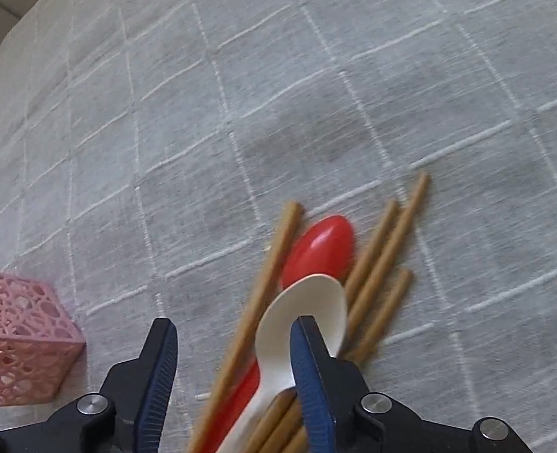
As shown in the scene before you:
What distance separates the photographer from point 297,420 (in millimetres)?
173

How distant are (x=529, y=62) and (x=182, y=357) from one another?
0.806ft

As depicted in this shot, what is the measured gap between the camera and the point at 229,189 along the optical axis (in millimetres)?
220

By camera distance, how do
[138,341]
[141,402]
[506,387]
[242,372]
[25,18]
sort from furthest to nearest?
[25,18] > [138,341] > [242,372] > [506,387] > [141,402]

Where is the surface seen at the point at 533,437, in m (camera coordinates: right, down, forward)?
(0.115, 0.091, 0.131)

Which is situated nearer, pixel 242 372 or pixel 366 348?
pixel 366 348

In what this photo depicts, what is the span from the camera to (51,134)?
0.315 metres

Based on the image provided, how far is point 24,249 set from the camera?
28.7 cm

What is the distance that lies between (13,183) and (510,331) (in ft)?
1.337

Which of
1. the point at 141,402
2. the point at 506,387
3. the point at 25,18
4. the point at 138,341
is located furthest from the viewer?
the point at 25,18

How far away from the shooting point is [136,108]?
0.271 m

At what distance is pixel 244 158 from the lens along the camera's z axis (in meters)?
0.220

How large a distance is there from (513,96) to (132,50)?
11.13 inches

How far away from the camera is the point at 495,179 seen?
0.539 ft

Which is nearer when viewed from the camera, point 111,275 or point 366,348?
point 366,348

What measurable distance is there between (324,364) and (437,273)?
0.108m

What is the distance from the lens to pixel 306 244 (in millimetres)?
186

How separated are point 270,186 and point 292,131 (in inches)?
1.28

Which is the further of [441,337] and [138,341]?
[138,341]

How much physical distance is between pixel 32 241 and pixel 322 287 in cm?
25.4

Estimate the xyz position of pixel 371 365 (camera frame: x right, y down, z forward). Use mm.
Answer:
(43, 62, 170)

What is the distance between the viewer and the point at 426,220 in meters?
0.175

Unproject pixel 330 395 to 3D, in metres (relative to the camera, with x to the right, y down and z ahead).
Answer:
(0.010, 0.031, 0.070)
